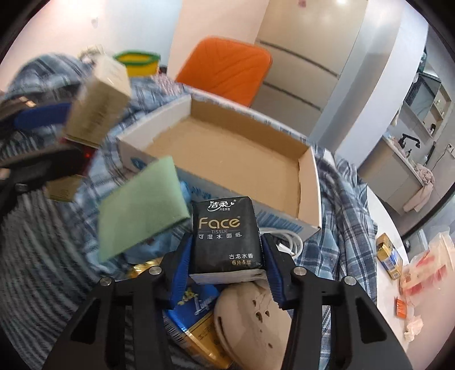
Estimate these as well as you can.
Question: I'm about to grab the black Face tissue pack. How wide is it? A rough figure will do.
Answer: approximately 2in

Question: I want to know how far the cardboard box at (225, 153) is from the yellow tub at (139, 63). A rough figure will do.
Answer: approximately 13in

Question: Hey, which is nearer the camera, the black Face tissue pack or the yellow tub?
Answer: the black Face tissue pack

